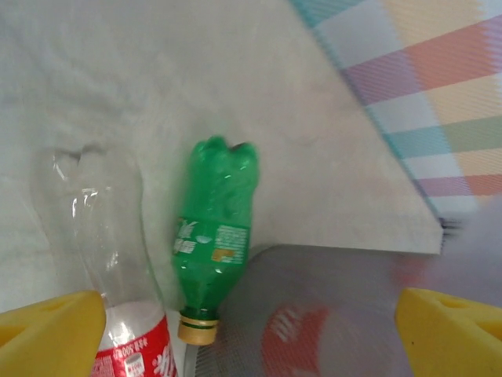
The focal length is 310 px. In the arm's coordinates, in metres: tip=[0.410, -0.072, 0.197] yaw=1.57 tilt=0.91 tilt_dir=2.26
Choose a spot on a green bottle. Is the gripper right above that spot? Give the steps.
Green bottle: at (213, 235)
Going straight down, the gripper lands at: (77, 255)
Gap right in the picture ≈ 0.079 m
Gap up in the picture ≈ 0.012 m
Picture right, in the arm's axes = (cos(yaw), sin(yaw)) = (cos(1.57), sin(1.57)) = (0.001, 1.000)
Picture up, in the arm's axes = (-sin(yaw), cos(yaw)) = (-1.000, 0.001)
Move = gap right * picture right + gap up * picture up = 0.079 * (0.001, 1.000) + 0.012 * (-1.000, 0.001) = (-0.012, 0.079) m
Goal = tip + move = (0.410, -0.072) + (-0.012, 0.079) = (0.398, 0.007) m
Length of the move = sqrt((-0.012)^2 + 0.079^2) = 0.080 m
Lined up (within 0.02 m)? 0.080 >= 0.02, so no
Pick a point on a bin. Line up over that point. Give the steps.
Bin: at (337, 298)
Going straight down, the gripper lands at: (77, 255)
Gap right in the picture ≈ 0.129 m
Gap up in the picture ≈ -0.031 m
Picture right, in the arm's axes = (cos(yaw), sin(yaw)) = (cos(1.57), sin(1.57)) = (0.001, 1.000)
Picture up, in the arm's axes = (-sin(yaw), cos(yaw)) = (-1.000, 0.001)
Move = gap right * picture right + gap up * picture up = 0.129 * (0.001, 1.000) + (-0.031) * (-1.000, 0.001) = (0.031, 0.129) m
Goal = tip + move = (0.410, -0.072) + (0.031, 0.129) = (0.441, 0.057) m
Length of the move = sqrt(0.031^2 + 0.129^2) = 0.133 m
Lined up before moving (within 0.02 m)? 0.133 >= 0.02, so no
